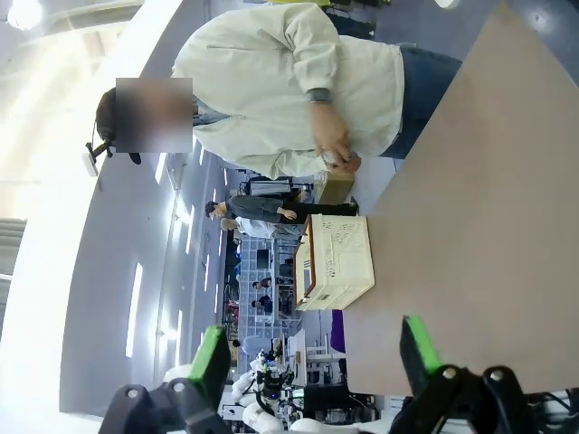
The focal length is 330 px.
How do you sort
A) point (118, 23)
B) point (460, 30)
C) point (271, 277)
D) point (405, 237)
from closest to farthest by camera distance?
point (405, 237)
point (460, 30)
point (118, 23)
point (271, 277)

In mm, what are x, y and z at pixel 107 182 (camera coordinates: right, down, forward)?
(-1601, -360, 2570)

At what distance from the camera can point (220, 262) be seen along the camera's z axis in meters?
6.702

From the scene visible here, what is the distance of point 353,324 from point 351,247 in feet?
1.124

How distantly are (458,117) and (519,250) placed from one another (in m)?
0.306

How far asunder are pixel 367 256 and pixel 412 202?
0.308 metres

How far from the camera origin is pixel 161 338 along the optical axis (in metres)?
4.078

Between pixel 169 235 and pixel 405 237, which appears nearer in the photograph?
pixel 405 237

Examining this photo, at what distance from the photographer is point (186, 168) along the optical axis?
5357 mm

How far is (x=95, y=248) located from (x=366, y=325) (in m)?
2.309

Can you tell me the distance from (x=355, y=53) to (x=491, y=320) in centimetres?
71.3

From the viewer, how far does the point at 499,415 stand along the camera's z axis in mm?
70

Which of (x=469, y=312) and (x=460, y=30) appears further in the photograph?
(x=460, y=30)

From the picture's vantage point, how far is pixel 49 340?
1.744 metres

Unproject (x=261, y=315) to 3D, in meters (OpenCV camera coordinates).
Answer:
(-0.525, 1.887, 6.449)

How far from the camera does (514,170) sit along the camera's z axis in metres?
0.422

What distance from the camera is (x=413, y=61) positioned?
80.7 cm

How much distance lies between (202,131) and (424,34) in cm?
214.0

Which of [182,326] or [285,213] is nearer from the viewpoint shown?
[285,213]

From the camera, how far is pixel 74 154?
8.025 feet

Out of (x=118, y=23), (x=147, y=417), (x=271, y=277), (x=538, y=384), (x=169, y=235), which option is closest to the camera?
(x=147, y=417)

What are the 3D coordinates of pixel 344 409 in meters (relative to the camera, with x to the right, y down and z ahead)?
(0.598, 1.969, 3.014)

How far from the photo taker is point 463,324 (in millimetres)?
536
